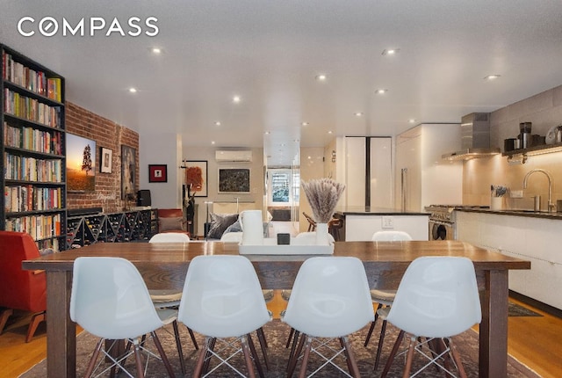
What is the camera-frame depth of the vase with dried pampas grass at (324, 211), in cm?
226.8
